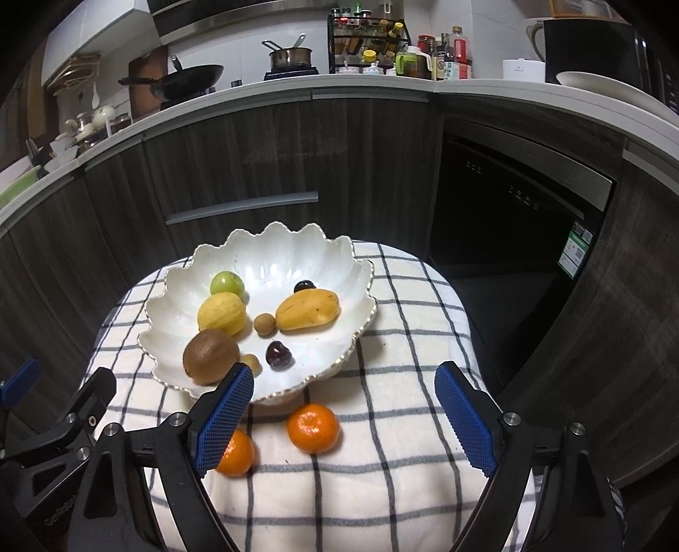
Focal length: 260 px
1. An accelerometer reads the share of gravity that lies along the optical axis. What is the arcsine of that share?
About 38°
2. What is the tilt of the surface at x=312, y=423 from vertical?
About 87°
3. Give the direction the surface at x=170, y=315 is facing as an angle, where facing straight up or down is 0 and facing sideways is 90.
About 56°
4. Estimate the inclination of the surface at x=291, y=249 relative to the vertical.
About 35°
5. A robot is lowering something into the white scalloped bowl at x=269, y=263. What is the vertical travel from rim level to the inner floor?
About 61 millimeters
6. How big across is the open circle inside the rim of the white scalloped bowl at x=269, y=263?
About 268 millimeters
